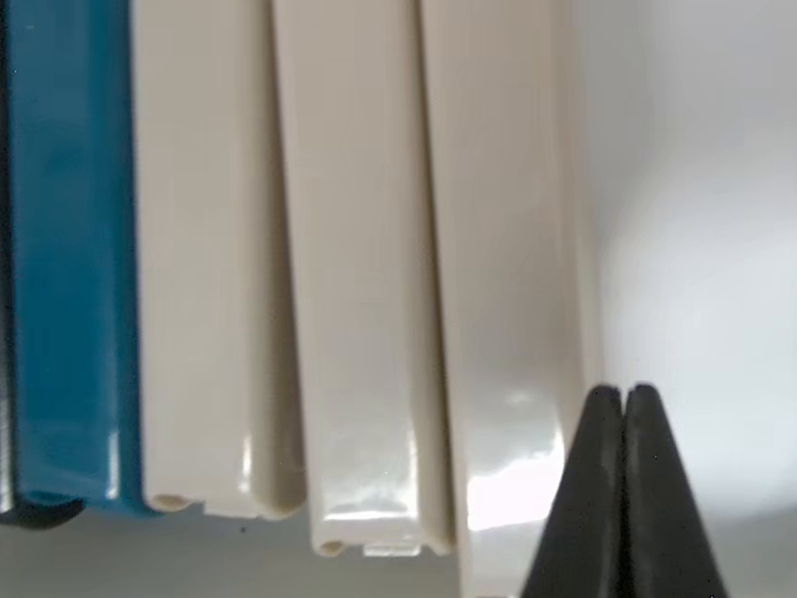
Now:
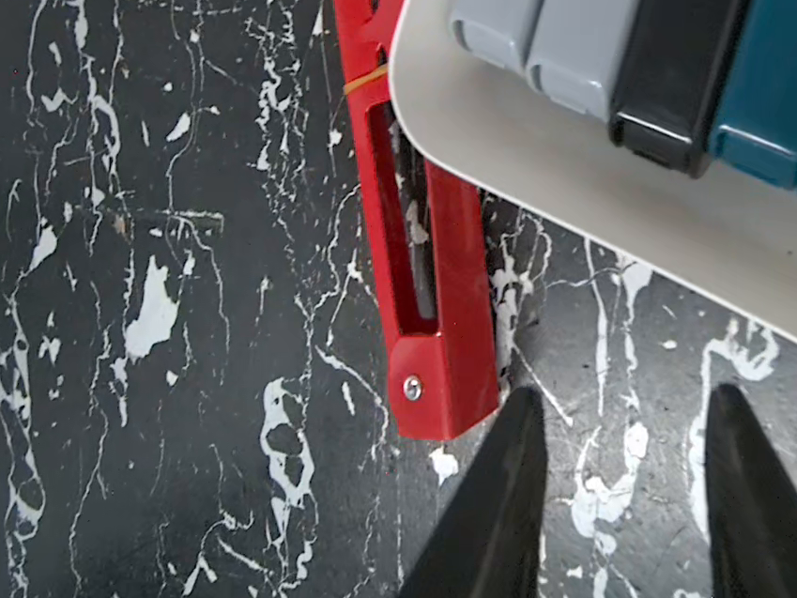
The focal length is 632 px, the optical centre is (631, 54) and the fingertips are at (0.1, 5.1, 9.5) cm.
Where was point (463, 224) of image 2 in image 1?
out of view
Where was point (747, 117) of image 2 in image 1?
[50, 466]
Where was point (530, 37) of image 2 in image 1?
out of view
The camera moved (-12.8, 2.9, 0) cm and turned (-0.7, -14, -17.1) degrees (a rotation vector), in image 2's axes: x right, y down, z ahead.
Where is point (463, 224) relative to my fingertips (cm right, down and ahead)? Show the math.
Same point in image 1: out of view, so can't triangulate
Depth: about 20.2 cm
Right of the camera: about -5.4 cm
Down from the camera: about 5.1 cm
Offset = (right, down, depth) - fingertips = (-5.4, 5.1, 20.2) - (0.1, 5.1, 9.5) = (-5.5, 0.0, 10.7) cm
Between the fingers? no
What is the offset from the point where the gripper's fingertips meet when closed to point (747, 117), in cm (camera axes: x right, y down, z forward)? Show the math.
Same point in image 1: (50, 466)
Lens distortion: small
With the camera's turn undone = (50, 466) rotated by (0.7, 14, 17.1) degrees = (216, 250)
Shift in x = 216 - 747 = -531 px
Pixels from centre = 216 - 631 = -415 px
Depth = (focal length * move right - pixels from centre * move ahead) / shift = (632 * (-12.8) - (-415) * 0) / (-531) = (-8089.6 - 0) / (-531) = -8089.6 / (-531) = 15.2 cm
Right of the camera = (x - centre x) * depth / focal length = (747 - 631) * 15.2 / 632 = 2.8 cm
Down from the camera = (y - centre y) * depth / focal length = (117 - 54) * 15.2 / 632 = 1.5 cm
Offset = (right, down, depth) - fingertips = (2.8, 1.5, 15.2) - (0.1, 5.1, 9.5) = (2.7, -3.6, 5.7) cm
Between the fingers? no
